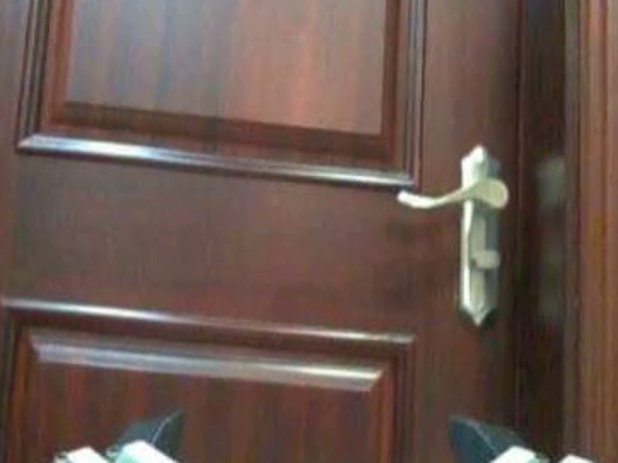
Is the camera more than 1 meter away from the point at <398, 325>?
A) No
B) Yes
A
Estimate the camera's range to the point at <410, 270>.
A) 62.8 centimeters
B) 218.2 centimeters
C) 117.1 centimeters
A
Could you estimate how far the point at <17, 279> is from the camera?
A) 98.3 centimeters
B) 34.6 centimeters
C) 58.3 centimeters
C
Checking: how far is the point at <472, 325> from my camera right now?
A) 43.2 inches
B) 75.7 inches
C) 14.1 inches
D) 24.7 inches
D
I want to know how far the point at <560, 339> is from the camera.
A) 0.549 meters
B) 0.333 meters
A
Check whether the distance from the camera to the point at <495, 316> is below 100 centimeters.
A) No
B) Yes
B
